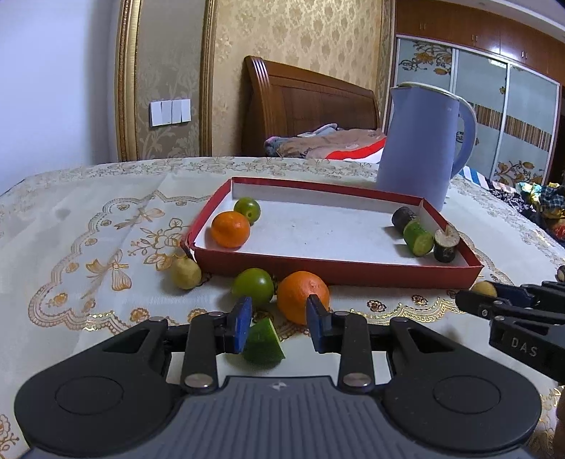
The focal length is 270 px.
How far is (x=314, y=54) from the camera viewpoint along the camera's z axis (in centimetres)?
149.1

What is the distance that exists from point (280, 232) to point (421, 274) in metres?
0.175

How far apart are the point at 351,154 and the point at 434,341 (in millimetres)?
1273

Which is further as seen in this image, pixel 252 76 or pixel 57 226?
pixel 252 76

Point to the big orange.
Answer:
[302, 293]

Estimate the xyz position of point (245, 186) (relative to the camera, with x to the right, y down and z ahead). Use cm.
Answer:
(-5.6, -6.5, 40.2)

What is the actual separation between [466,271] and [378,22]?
298.2cm

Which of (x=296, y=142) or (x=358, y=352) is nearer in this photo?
(x=358, y=352)

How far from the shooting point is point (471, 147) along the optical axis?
442 mm

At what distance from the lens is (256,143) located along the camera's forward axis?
1224 mm

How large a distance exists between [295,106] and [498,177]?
2861mm

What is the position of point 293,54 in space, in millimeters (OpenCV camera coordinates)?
(66, -1024, 1340)

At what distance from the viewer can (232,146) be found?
4.013ft

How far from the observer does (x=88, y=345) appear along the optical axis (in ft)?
0.510

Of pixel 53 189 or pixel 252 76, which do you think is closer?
pixel 53 189

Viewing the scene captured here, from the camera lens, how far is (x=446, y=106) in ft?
1.226

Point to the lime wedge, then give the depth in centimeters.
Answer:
[263, 340], 16.6 centimeters

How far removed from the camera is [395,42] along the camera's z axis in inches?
108.15

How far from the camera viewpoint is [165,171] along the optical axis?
1.716ft
